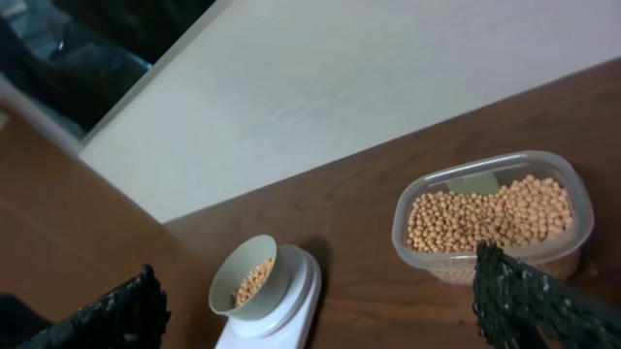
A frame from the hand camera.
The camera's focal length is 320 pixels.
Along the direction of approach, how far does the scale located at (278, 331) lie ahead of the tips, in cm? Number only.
20.2
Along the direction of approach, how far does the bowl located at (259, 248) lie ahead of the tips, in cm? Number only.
30.8
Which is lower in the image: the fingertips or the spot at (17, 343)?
the spot at (17, 343)
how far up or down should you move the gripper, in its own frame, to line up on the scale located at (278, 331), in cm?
27.2 down
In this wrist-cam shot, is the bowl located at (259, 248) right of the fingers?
no
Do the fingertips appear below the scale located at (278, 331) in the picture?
no
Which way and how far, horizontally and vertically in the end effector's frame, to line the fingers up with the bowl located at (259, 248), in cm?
7.4 to the left and 22.7 down
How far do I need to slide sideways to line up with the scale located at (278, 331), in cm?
3.7 to the left
